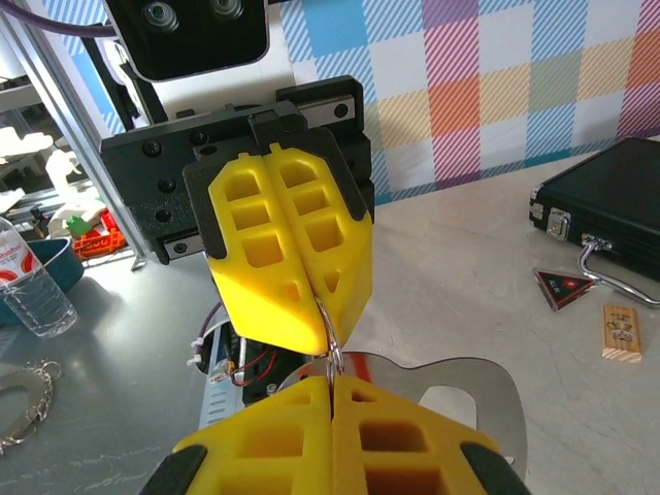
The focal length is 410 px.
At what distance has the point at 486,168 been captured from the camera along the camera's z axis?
76.7cm

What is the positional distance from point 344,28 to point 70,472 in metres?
0.66

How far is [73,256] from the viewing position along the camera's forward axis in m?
0.70

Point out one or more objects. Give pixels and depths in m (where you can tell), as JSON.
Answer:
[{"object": "case", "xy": [608, 196], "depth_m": 0.479}, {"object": "silver keyring", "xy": [335, 357]}]

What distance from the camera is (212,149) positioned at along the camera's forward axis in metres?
0.15

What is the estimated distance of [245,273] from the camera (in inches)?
4.32

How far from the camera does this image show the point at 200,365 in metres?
0.49

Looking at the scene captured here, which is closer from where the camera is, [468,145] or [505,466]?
[505,466]

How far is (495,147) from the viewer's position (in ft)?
2.44

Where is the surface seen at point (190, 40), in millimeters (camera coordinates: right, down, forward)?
(-44, -67, 130)

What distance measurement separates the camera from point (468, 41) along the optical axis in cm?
63.9

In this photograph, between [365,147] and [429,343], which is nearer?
[365,147]

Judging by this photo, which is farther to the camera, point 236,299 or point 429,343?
point 429,343

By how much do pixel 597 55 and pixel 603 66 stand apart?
2.6 cm

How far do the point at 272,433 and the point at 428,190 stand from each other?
750mm

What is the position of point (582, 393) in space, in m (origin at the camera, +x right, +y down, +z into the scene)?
(0.231, 0.130, 0.361)

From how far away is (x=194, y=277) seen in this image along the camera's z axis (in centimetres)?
65.4

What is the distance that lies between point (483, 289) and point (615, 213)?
16.5 centimetres
